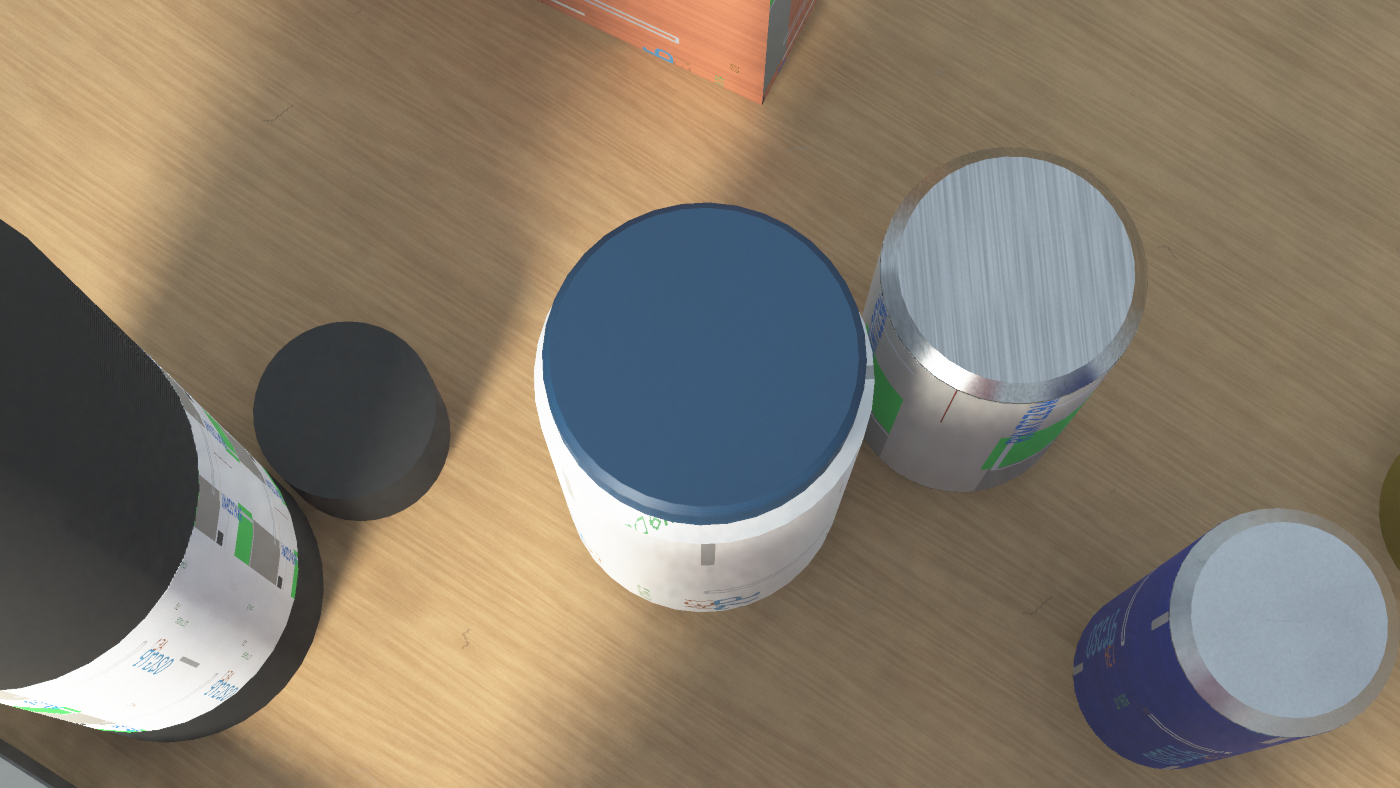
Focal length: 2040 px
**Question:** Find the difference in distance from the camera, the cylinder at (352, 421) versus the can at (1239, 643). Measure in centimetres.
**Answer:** 11.4cm

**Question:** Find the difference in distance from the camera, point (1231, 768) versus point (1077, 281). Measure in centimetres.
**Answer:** 9.3cm

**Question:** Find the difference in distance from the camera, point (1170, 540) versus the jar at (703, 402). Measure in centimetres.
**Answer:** 14.0cm

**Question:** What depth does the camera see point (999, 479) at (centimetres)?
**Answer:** 59.5cm

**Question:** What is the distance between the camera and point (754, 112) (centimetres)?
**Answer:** 63.9cm

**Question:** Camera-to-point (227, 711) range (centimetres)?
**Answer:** 57.0cm

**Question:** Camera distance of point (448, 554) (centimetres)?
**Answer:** 60.6cm

